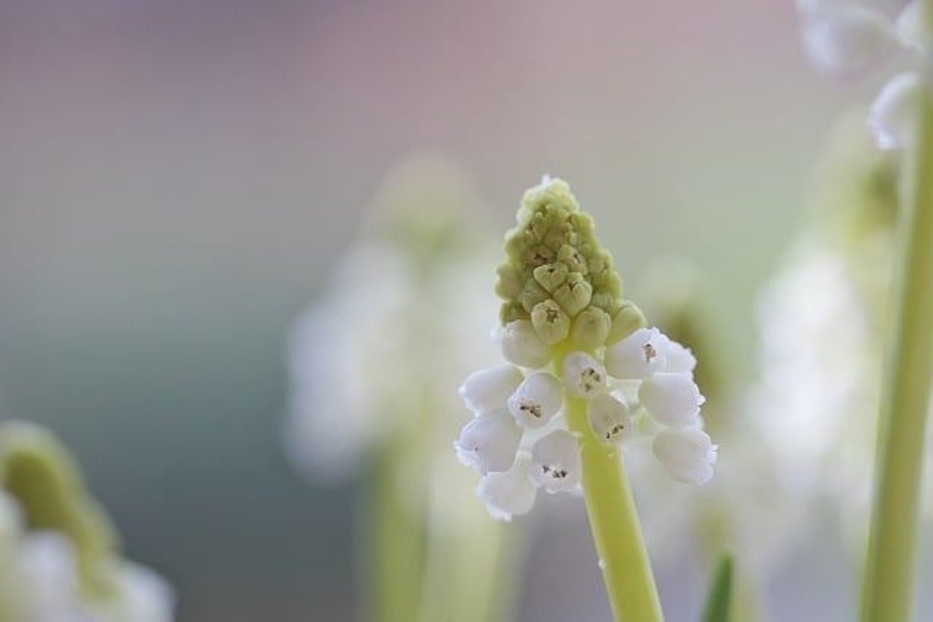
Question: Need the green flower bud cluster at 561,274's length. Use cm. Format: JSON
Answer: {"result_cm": 1.2}

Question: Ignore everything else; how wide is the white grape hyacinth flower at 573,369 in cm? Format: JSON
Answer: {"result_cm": 2.3}

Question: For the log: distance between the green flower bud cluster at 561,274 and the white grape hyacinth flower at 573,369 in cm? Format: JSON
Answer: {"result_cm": 0.7}

